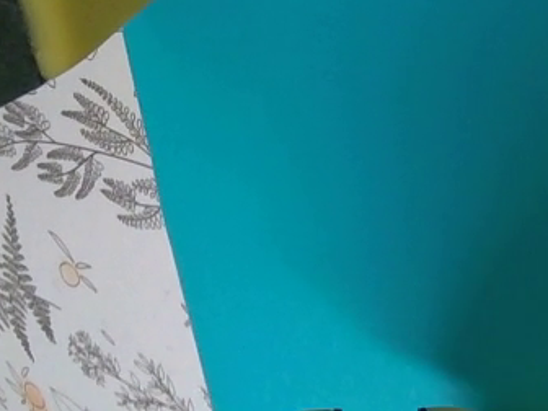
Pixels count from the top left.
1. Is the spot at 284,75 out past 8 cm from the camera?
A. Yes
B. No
A
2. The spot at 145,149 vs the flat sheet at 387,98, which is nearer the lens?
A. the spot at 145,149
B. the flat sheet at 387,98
B
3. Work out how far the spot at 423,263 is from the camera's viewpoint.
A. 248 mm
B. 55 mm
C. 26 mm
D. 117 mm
D
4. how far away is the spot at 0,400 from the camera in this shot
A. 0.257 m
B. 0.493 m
A
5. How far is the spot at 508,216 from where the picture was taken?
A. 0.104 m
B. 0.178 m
A
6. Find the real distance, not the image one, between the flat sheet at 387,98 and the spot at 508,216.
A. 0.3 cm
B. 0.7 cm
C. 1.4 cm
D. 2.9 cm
D
